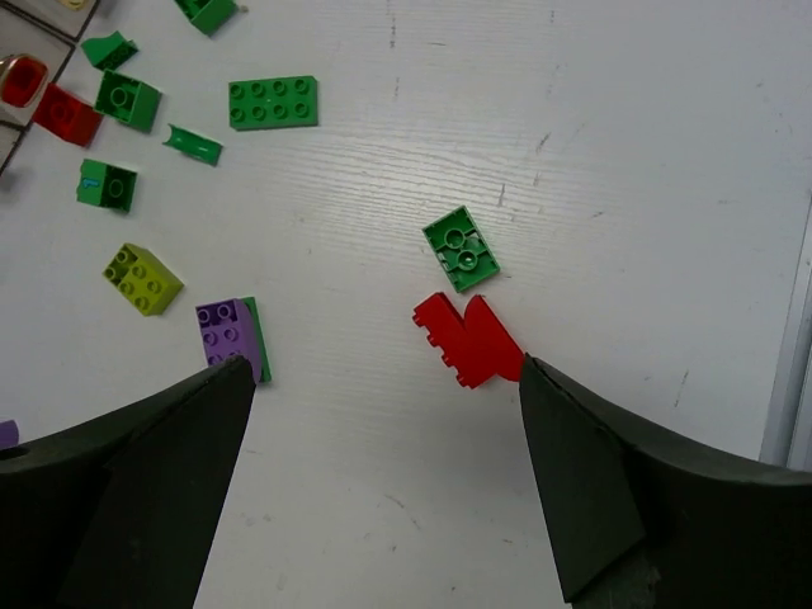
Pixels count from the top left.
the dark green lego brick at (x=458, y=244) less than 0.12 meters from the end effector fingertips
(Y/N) N
